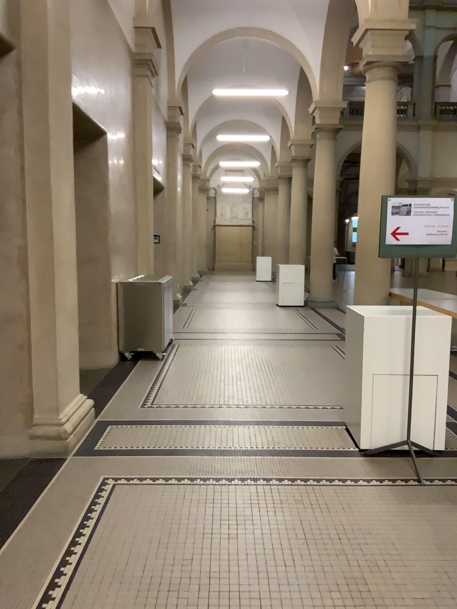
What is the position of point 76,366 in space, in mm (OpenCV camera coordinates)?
(-1213, 504, 4008)

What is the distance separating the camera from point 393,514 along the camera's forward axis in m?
2.80

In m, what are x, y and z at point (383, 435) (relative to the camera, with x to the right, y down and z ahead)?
(1.10, 0.95, 3.64)

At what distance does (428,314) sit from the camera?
357 cm

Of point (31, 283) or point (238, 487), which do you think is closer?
point (238, 487)

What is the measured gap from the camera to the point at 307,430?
405cm

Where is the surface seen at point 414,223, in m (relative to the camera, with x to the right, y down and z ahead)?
(1.20, -0.52, 3.30)

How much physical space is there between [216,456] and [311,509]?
0.88 m

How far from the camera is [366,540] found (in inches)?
101

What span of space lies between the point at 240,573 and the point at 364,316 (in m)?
1.97

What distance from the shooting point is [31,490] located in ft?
10.1

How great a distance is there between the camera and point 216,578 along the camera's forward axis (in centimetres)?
227

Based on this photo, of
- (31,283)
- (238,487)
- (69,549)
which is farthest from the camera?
(31,283)

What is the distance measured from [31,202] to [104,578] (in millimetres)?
2347

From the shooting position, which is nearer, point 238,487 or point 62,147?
point 238,487

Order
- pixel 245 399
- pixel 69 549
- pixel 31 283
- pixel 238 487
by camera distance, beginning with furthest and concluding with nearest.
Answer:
pixel 245 399
pixel 31 283
pixel 238 487
pixel 69 549

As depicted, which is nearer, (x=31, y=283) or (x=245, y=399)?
(x=31, y=283)

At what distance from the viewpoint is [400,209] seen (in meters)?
3.30

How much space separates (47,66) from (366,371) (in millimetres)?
3005

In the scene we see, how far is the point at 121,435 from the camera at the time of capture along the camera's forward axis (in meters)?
3.91

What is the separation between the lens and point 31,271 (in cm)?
344

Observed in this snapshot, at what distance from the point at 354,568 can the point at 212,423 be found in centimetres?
199

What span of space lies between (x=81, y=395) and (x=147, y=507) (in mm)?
1598
